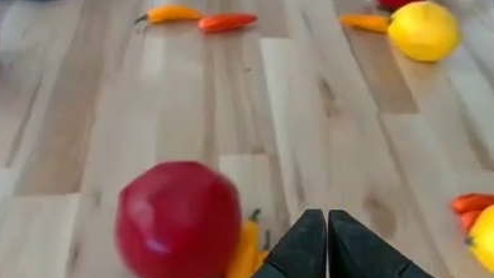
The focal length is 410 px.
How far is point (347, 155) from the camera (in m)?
0.313
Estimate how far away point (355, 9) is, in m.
0.450
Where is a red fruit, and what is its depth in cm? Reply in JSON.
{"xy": [177, 226], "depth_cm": 19.6}
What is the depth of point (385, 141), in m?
0.329
